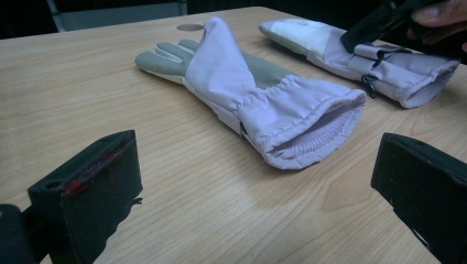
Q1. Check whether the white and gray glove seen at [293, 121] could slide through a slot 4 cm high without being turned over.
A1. No

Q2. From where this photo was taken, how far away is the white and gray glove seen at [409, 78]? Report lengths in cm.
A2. 23.9

